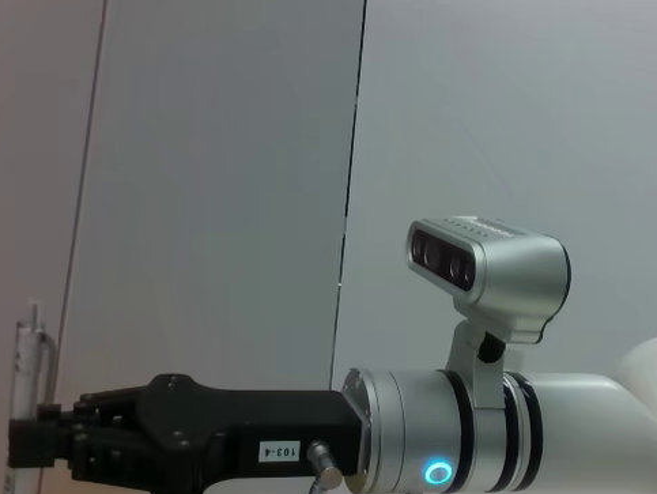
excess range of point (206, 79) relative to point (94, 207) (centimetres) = 11.1
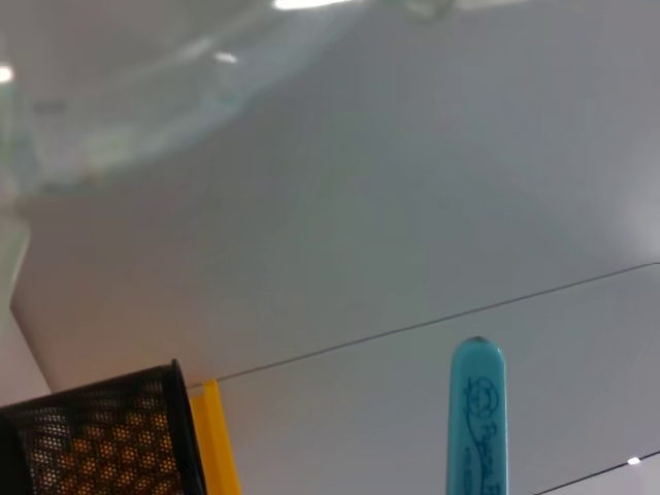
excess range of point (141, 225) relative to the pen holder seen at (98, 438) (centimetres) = 12.3
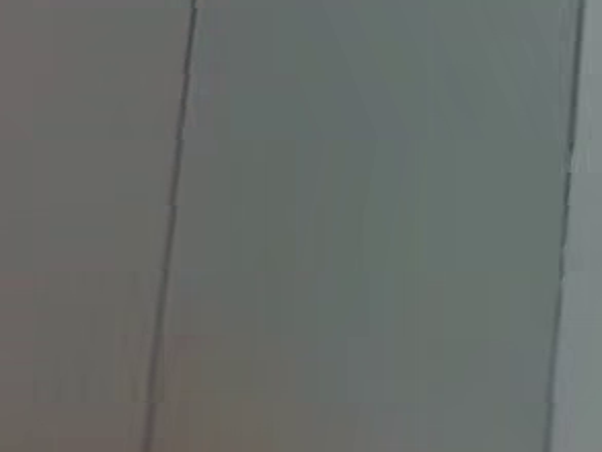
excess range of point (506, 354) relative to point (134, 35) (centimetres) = 27.8
